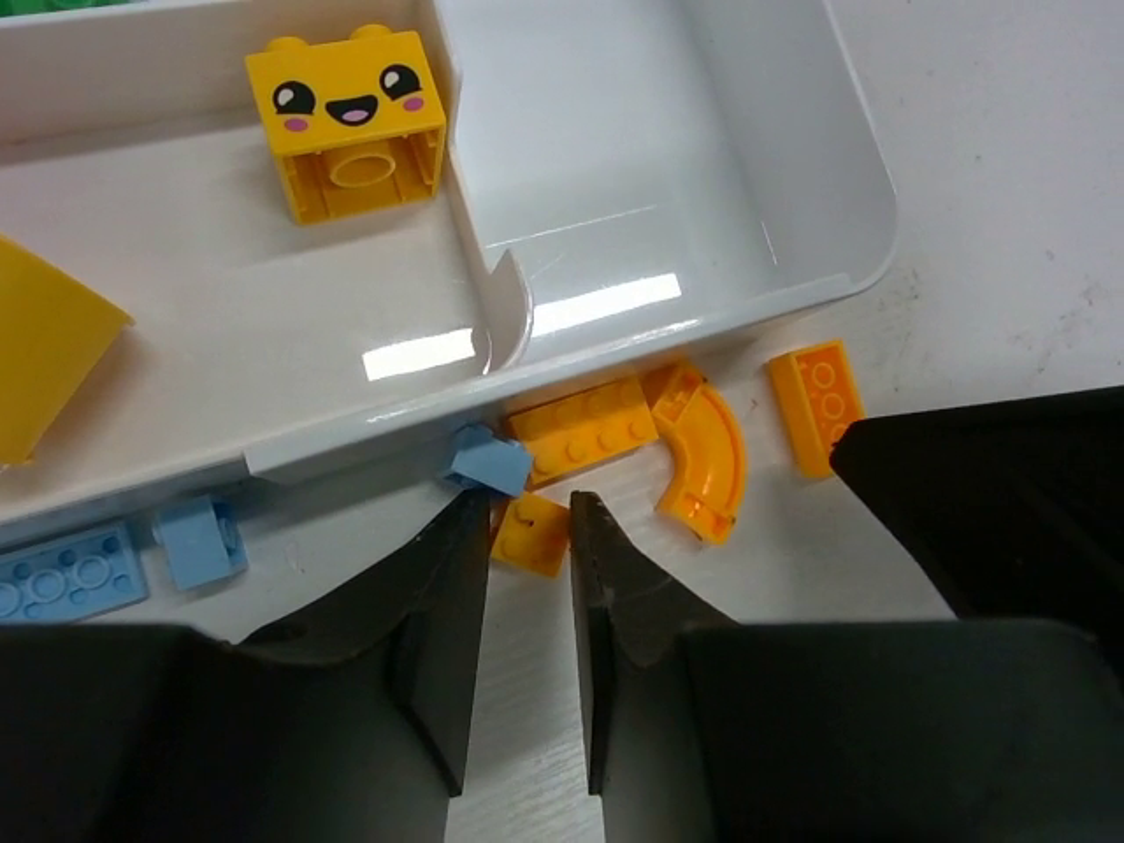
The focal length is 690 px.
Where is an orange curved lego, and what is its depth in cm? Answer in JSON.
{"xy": [696, 422], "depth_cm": 16.8}
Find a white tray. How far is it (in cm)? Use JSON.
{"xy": [670, 183], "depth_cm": 17.8}
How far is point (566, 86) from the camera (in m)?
0.174
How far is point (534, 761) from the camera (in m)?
0.154
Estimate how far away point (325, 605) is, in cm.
8.5
